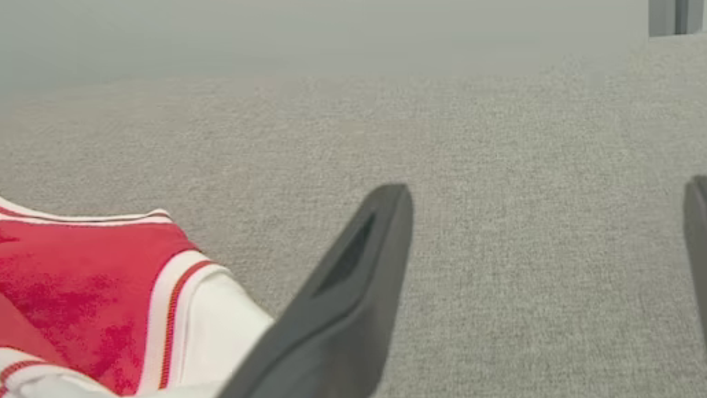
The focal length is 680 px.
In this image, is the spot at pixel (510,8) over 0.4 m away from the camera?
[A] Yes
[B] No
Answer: [A] Yes
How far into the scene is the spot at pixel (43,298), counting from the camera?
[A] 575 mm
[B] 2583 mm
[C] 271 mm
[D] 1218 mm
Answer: [C] 271 mm
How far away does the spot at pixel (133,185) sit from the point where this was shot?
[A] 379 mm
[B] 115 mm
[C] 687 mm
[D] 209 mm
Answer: [A] 379 mm
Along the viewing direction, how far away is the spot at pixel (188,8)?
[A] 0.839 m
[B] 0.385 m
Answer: [A] 0.839 m
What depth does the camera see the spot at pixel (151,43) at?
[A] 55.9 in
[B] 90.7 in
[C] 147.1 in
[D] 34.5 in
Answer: [D] 34.5 in
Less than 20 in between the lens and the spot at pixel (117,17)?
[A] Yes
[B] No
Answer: [B] No
